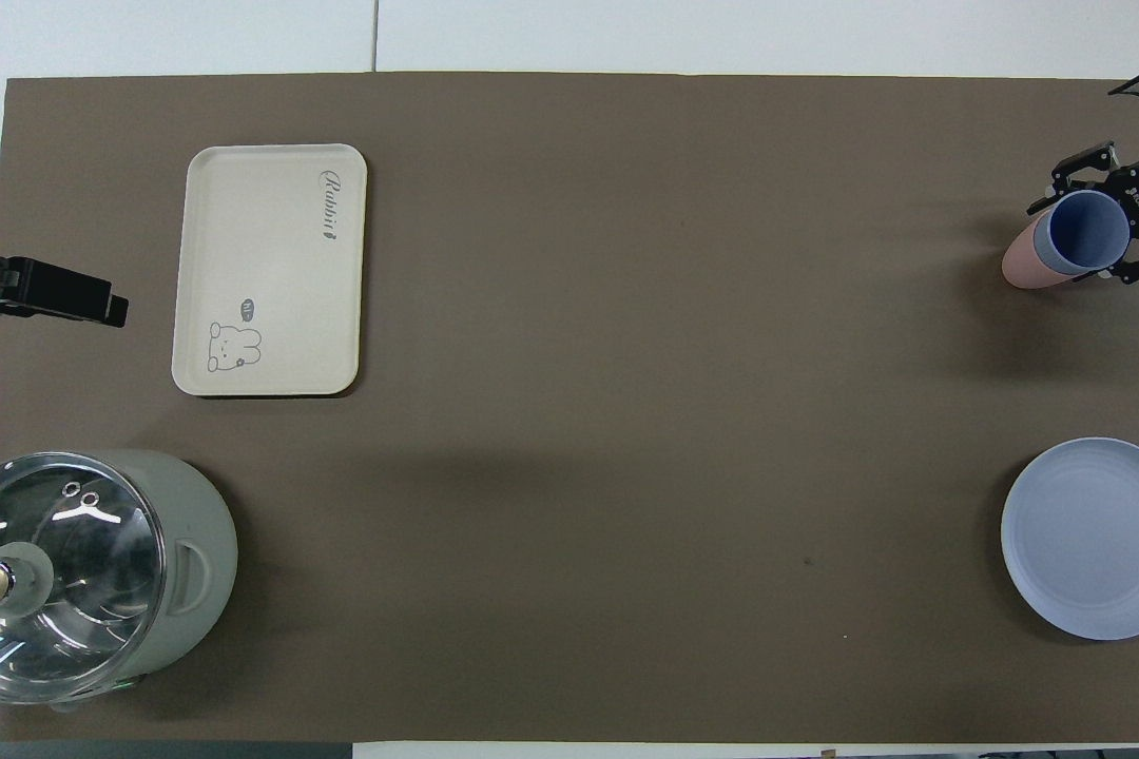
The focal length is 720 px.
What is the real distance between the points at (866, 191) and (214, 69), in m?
0.83
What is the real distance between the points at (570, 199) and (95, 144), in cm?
59.1
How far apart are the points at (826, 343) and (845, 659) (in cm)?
36.5
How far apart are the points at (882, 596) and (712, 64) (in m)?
0.68
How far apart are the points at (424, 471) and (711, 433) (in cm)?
34.0
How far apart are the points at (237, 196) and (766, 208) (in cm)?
64.5
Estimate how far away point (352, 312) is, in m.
0.85
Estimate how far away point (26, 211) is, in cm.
88.5
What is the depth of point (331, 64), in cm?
90.4
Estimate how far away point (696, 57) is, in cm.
90.8
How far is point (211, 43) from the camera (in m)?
0.92
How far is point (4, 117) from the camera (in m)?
0.90
